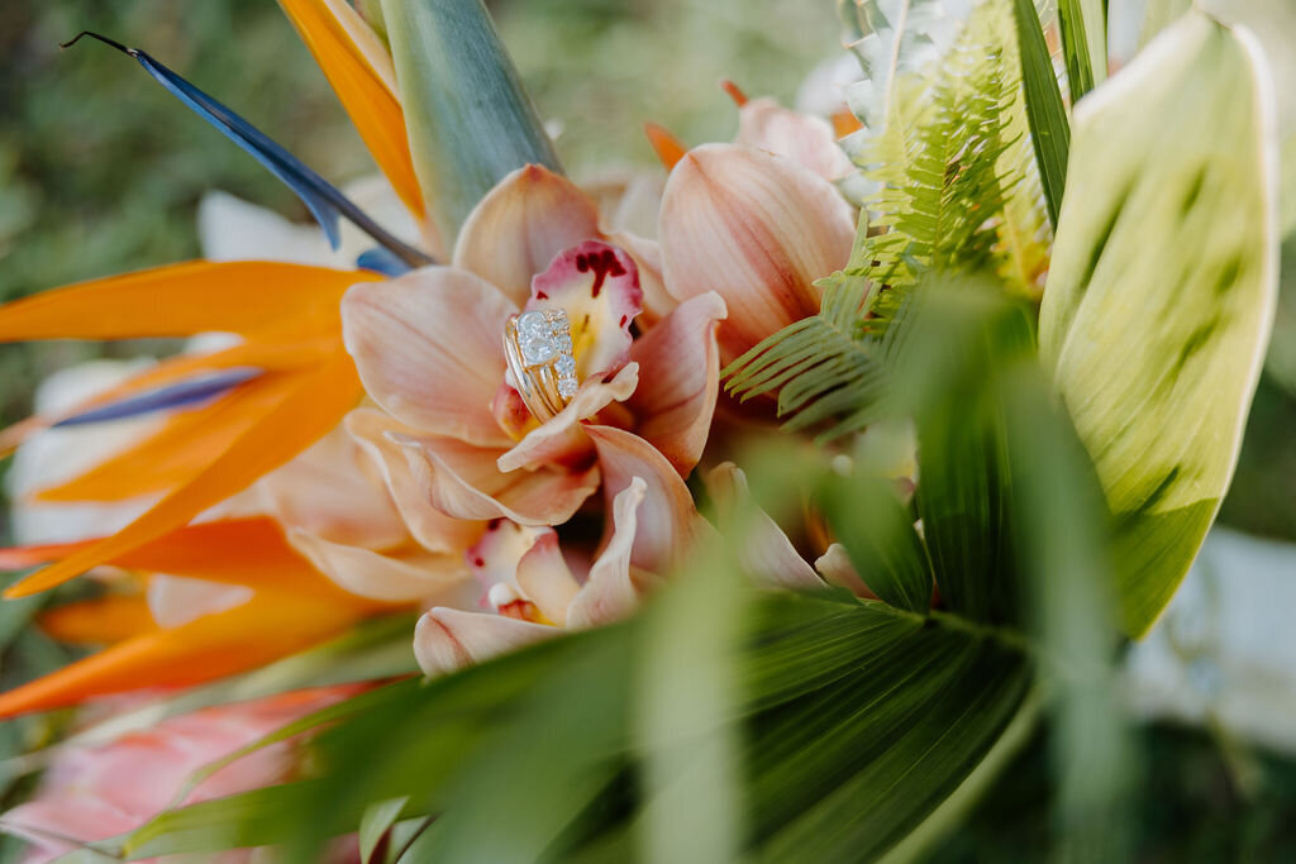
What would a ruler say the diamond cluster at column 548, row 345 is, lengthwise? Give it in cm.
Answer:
1.6 cm
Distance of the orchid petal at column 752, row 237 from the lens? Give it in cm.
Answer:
23.8 cm
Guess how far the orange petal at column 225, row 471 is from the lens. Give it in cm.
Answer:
24.9 cm
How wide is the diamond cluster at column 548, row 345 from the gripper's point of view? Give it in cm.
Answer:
1.0 cm
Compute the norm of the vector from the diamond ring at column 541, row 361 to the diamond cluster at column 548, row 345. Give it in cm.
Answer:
0.3 cm
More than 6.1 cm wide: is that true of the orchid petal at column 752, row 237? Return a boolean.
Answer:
False
